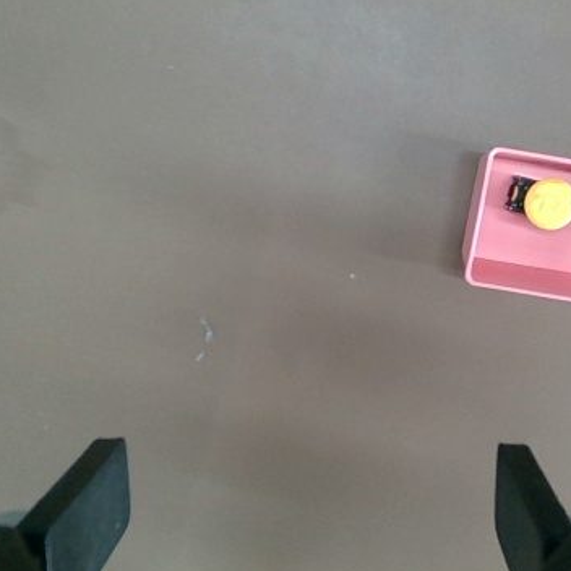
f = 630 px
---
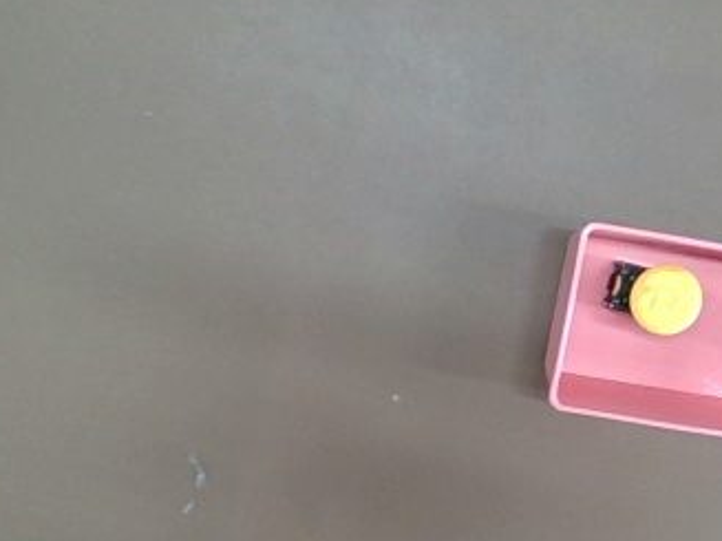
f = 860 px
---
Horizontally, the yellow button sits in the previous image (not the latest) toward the right.
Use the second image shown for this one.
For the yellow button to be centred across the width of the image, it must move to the left.
